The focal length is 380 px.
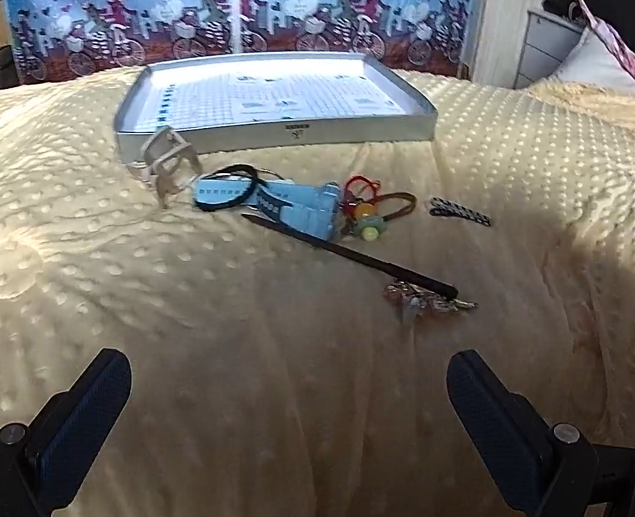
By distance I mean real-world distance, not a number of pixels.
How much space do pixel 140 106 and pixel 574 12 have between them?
1.314m

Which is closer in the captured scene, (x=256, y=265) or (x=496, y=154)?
(x=256, y=265)

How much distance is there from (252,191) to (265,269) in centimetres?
7.5

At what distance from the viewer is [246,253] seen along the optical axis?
26.0 centimetres

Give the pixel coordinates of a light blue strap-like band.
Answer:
(304,209)

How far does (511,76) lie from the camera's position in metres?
1.242

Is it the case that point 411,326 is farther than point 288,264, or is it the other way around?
point 288,264

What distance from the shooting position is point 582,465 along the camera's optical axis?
0.055 m

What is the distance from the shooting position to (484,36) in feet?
3.695

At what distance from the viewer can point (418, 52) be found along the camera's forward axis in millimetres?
1093

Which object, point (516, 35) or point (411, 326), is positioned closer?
point (411, 326)

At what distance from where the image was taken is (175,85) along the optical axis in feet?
1.589

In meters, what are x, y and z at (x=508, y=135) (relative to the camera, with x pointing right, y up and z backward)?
(0.256, 0.160, -0.442)

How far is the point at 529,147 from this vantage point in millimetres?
427

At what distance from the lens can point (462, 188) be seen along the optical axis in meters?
0.352

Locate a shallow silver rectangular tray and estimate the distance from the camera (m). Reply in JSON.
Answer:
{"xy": [277, 130], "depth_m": 0.359}

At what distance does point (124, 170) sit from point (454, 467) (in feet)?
1.130

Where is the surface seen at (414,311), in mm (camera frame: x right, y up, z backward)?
(55, -30, -209)

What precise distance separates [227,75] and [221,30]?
0.575 meters

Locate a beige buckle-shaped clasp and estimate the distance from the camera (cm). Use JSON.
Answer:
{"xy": [165, 169], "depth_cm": 29.1}
